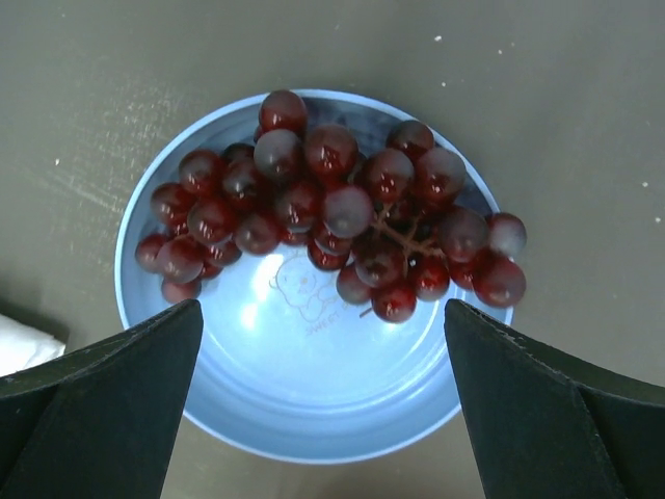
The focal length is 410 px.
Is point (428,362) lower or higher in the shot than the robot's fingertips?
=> lower
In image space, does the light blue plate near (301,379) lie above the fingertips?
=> no
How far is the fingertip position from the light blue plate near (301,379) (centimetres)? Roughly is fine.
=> 11 cm
